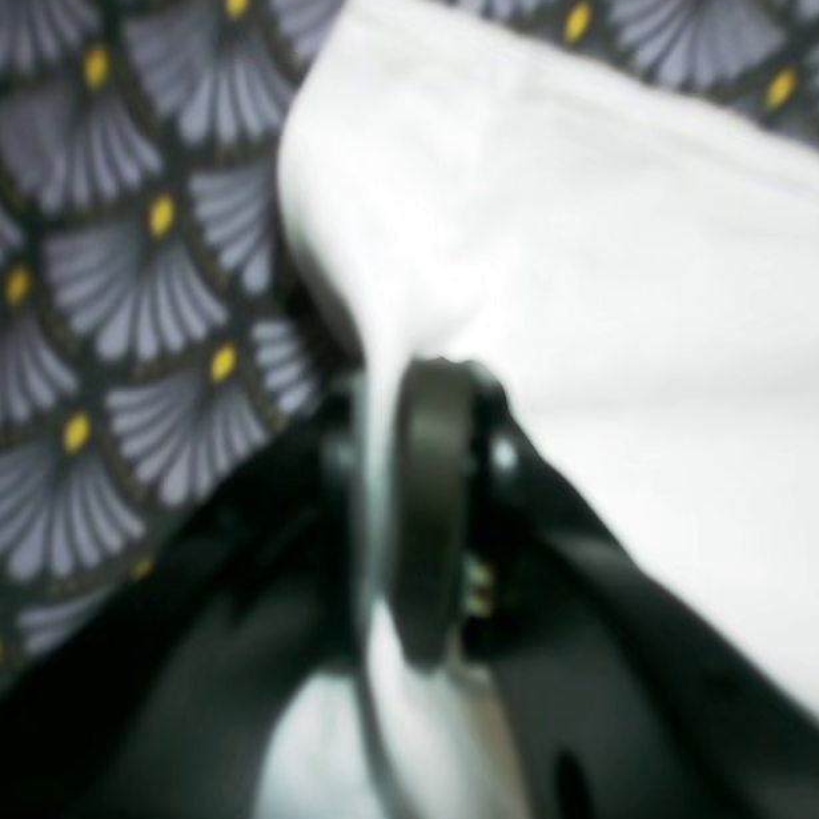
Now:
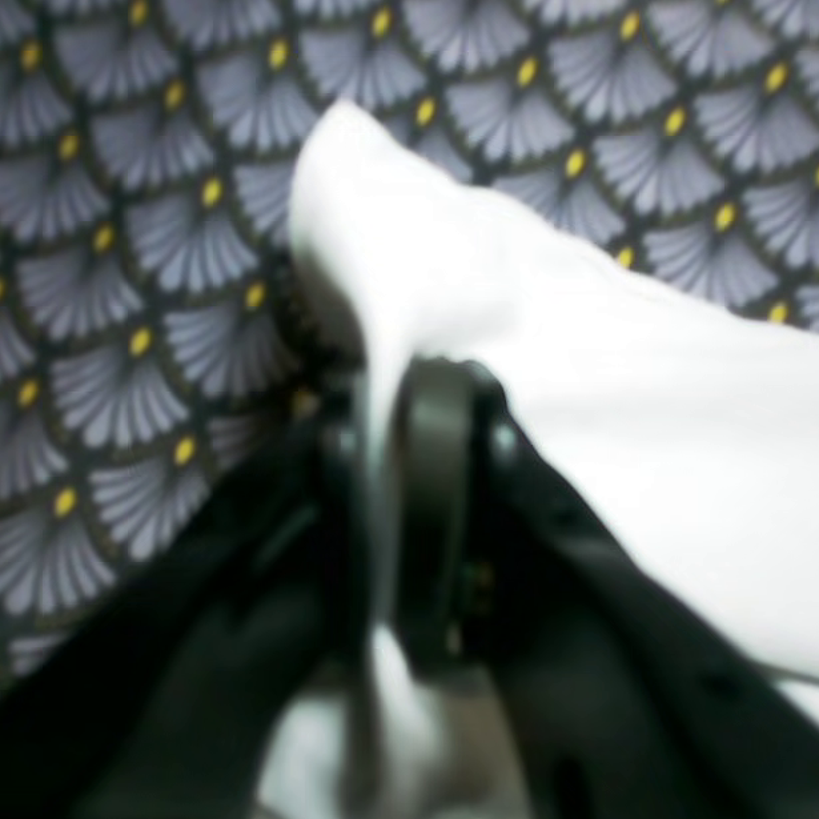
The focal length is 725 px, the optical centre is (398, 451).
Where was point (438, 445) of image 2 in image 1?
moved
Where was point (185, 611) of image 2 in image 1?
on the gripper
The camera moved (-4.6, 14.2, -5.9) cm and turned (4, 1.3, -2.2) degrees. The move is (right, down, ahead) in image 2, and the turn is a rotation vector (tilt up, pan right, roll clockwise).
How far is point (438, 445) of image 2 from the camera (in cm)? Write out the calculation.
In image 1: it moved, so can't triangulate
Estimated depth ≈ 9.8 cm
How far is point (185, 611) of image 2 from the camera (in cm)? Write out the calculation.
In image 1: it moves with the camera, so can't triangulate
Estimated depth ≈ 6.9 cm
